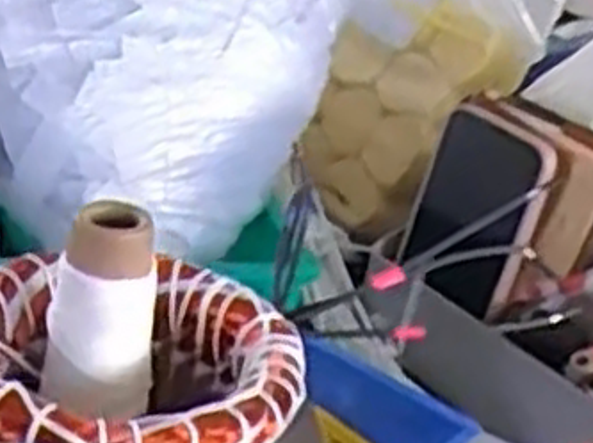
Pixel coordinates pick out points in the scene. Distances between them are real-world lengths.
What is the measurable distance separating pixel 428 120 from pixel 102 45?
0.792ft

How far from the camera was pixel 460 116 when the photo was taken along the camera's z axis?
2.150 feet

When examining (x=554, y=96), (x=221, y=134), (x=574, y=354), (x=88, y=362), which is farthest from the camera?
(x=554, y=96)

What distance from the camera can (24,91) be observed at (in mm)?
595

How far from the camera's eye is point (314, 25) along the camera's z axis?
0.712 m

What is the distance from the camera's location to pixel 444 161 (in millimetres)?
665

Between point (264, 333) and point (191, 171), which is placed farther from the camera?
point (191, 171)

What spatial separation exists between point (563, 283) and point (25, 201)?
287 millimetres

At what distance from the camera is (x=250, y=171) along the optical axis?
0.670 meters

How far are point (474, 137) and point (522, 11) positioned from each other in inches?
7.30

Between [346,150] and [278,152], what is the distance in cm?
11.6

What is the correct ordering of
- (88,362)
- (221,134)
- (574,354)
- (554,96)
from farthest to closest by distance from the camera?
(554,96), (221,134), (574,354), (88,362)

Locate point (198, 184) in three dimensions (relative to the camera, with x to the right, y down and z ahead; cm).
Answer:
(-5.4, -2.1, 64.6)

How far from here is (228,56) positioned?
2.156ft

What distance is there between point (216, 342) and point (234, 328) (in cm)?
1.3

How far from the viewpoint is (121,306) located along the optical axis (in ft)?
1.341

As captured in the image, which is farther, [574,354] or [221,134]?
[221,134]

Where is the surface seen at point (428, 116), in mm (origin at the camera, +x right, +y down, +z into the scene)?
(84, -68, 765)

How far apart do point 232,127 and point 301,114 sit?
55 mm

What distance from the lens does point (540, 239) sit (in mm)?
632

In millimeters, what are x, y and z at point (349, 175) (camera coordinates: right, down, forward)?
(35, -31, 773)

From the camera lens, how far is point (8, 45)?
0.595 m

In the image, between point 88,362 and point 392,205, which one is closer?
point 88,362
